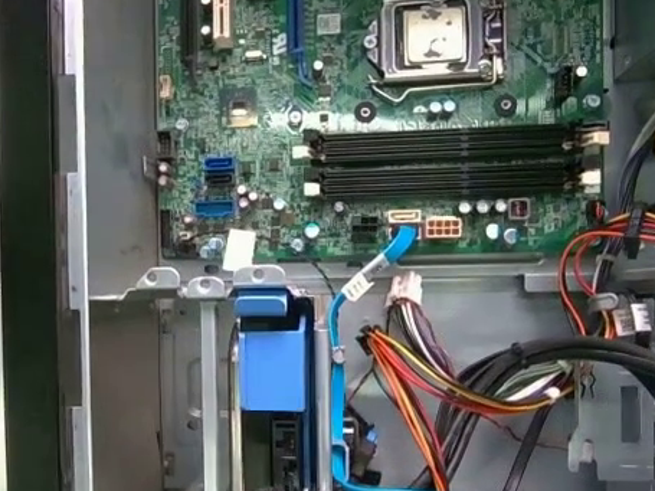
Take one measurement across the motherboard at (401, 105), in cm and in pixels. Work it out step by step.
Real span ≈ 25.5 cm
Opposite edges: (159, 105), (606, 105)
Span in the image = 606 - 159 = 447 px
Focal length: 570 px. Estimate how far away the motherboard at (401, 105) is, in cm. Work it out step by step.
Depth = focal length × real span / span in the image = 570 × 25.5 / 447 = 32.5 cm
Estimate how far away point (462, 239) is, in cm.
32.2
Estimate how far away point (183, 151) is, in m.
0.35
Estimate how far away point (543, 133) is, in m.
0.31
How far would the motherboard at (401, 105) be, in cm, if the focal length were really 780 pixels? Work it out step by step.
Depth = focal length × real span / span in the image = 780 × 25.5 / 447 = 44.5 cm
